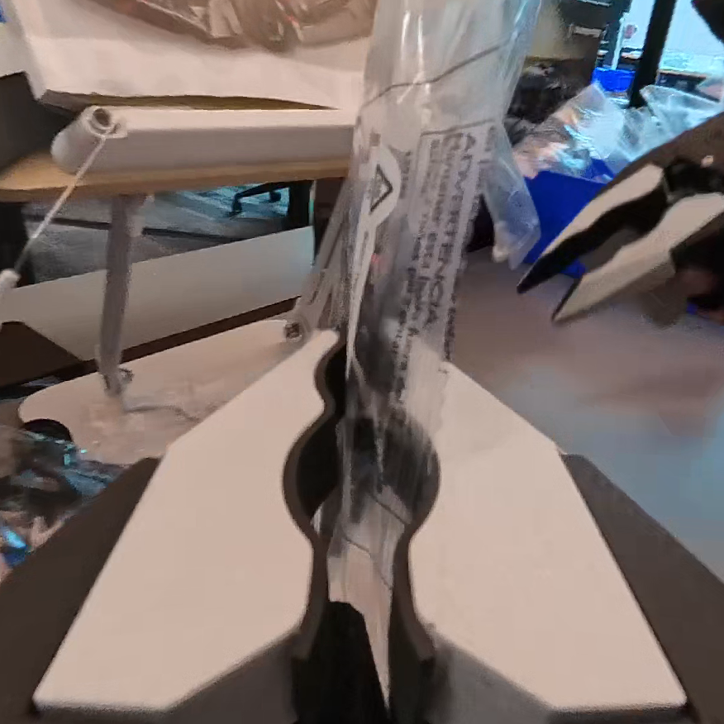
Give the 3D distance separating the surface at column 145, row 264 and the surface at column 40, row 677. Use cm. 61.7
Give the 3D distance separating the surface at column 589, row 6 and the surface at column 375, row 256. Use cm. 82.0
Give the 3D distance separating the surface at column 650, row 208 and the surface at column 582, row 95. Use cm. 42.5
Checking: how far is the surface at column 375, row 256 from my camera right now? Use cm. 10.0
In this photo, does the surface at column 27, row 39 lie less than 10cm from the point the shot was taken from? no
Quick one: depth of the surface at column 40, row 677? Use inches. 2.5
